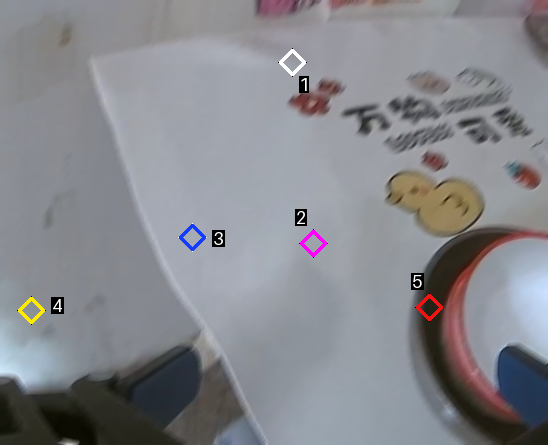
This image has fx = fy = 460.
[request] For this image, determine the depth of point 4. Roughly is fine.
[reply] 59 centimeters
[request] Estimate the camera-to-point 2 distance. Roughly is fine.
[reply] 27 centimeters
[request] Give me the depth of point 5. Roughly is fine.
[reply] 19 centimeters
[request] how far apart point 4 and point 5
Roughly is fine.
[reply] 58 centimeters
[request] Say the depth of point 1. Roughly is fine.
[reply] 39 centimeters
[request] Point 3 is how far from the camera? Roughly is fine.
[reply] 27 centimeters
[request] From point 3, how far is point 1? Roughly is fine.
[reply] 21 centimeters
